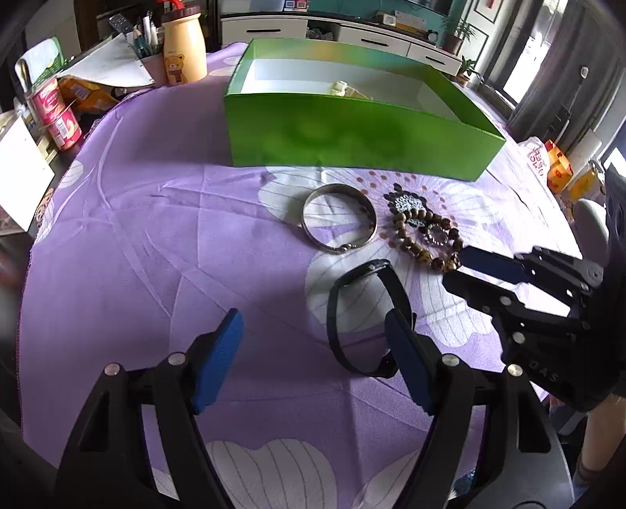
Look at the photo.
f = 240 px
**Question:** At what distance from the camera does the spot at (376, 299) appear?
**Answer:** I'd say 6 in.

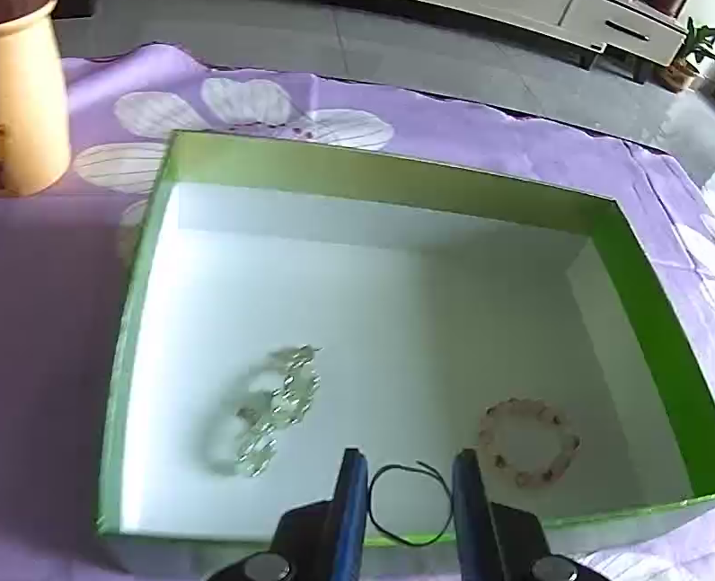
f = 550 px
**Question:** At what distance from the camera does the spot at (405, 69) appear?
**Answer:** I'd say 60 in.

